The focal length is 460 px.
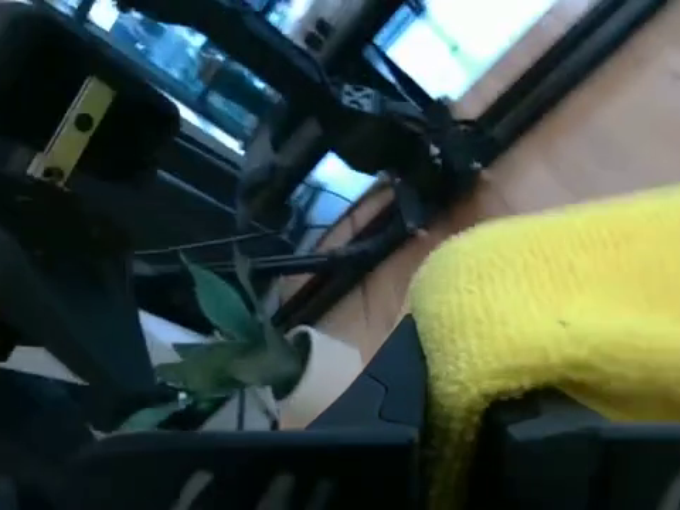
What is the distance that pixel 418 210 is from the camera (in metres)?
0.568

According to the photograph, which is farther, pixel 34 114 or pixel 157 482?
pixel 34 114

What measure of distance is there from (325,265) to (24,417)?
490 millimetres

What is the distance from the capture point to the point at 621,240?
0.078 meters

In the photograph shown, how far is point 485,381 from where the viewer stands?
0.068 m

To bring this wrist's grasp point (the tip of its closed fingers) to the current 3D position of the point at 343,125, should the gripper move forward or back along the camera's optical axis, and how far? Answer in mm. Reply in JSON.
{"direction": "forward", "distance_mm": 384}

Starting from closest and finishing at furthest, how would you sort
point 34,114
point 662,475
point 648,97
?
point 662,475 < point 34,114 < point 648,97

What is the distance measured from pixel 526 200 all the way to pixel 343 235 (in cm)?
33.3

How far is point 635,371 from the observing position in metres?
0.069

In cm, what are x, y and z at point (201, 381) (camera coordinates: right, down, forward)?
(-13.1, 12.2, 45.7)

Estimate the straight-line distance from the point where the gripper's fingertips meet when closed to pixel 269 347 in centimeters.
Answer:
40.4

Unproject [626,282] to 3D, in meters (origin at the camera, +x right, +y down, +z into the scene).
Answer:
(0.050, 0.005, 0.075)

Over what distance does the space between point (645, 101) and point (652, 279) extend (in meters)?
0.419

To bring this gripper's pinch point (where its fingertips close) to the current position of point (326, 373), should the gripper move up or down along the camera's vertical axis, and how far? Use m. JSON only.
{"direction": "down", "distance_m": 0.112}

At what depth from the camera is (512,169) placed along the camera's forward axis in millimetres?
497

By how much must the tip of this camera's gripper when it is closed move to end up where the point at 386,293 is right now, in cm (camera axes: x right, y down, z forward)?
(3.6, 3.0, 46.4)

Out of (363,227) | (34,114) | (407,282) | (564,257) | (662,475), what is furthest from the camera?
(363,227)

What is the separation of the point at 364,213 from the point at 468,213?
0.222 meters

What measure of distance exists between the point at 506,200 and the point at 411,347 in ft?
1.433

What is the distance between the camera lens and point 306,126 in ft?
1.633

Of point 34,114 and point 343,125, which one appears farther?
point 343,125

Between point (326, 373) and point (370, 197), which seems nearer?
point (326, 373)

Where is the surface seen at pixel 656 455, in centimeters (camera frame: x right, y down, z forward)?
(2.4, 1.5, 3.2)

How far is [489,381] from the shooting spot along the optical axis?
68mm

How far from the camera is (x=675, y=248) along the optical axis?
77 millimetres

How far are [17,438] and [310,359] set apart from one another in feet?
1.224

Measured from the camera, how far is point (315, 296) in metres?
0.666
